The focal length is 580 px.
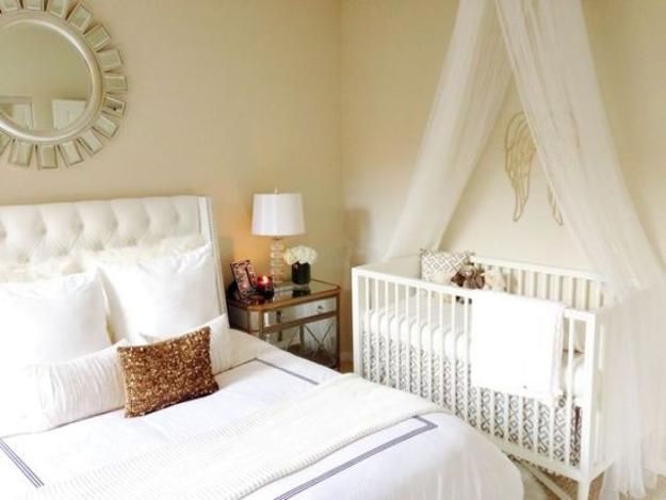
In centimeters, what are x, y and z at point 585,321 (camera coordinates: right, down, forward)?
(104, 29, 238)

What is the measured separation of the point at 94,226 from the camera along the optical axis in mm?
2984

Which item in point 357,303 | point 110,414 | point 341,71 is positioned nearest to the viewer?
point 110,414

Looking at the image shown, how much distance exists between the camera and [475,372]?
2752 mm

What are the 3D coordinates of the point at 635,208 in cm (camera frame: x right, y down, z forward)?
(153, -21, 292)

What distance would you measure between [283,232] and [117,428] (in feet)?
5.51

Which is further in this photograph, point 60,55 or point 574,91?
point 60,55

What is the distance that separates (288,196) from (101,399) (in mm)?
1710

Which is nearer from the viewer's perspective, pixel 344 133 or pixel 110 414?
pixel 110 414

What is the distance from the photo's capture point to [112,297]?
271cm

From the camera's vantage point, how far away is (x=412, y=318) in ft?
10.6

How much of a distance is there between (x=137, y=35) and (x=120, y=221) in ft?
3.42

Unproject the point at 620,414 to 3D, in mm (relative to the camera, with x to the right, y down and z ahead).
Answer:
(1229, 701, 2467)

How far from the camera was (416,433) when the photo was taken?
2.03 m

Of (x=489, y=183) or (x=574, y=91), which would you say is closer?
(x=574, y=91)

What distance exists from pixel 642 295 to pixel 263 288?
2093 millimetres

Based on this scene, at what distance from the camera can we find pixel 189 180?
351 centimetres

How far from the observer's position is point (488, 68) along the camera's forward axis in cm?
307

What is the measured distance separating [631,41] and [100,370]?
2910mm

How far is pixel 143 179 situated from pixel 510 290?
2.25 metres

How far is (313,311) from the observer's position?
3.73 metres

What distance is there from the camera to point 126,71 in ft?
10.5

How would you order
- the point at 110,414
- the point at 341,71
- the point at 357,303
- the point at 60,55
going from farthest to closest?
1. the point at 341,71
2. the point at 357,303
3. the point at 60,55
4. the point at 110,414
